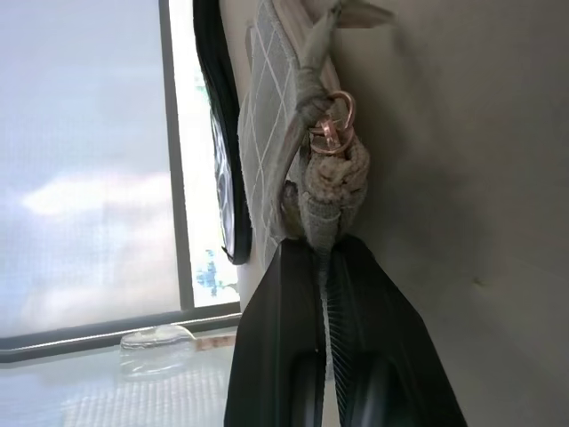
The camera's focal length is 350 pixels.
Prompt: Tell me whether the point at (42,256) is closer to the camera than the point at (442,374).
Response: No

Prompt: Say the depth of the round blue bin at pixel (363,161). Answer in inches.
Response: I don't see a round blue bin.

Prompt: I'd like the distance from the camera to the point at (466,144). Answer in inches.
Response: Depth: 2.9 in.

